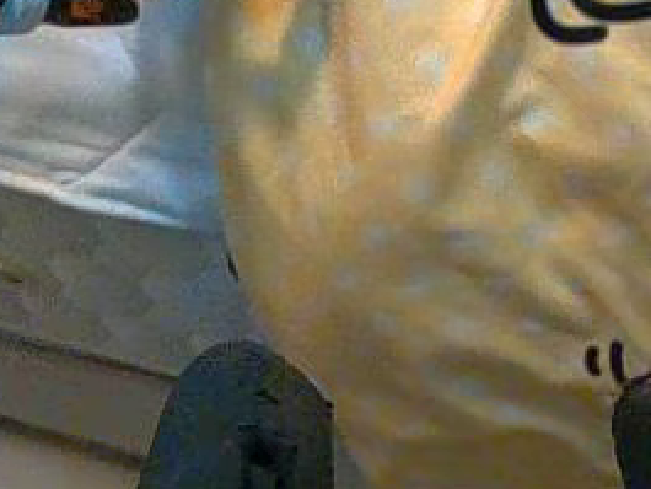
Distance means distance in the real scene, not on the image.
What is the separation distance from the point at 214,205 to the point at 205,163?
0.073 ft

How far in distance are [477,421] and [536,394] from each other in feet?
0.108

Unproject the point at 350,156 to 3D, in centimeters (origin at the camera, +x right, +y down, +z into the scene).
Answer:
(0.9, -3.2, 37.5)

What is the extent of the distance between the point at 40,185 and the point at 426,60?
0.254 meters

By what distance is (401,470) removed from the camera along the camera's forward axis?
485mm

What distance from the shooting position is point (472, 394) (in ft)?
1.350

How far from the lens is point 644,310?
0.359 metres

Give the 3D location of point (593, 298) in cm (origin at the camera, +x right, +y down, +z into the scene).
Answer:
(9.9, 2.0, 36.4)

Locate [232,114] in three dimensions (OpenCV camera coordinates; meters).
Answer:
(-0.037, -0.051, 0.409)

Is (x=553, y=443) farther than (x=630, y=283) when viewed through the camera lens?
Yes

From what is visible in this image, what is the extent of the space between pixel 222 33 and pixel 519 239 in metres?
0.143

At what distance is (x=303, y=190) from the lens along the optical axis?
1.294 feet

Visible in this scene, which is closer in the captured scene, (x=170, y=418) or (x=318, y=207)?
(x=170, y=418)

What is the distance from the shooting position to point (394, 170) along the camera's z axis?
14.34 inches

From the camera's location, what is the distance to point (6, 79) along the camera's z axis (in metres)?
0.508

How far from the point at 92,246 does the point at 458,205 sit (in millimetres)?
287

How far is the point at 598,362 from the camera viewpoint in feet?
1.242

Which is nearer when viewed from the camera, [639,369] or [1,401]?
[639,369]

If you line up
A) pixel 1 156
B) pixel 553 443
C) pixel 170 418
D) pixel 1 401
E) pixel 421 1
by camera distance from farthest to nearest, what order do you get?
pixel 1 401 > pixel 1 156 > pixel 553 443 > pixel 421 1 > pixel 170 418

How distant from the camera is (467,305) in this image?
380 millimetres

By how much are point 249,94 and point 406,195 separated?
7.9 centimetres

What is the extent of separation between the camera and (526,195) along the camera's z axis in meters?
0.353

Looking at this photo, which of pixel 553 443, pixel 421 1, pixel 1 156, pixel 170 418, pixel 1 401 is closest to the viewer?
pixel 170 418
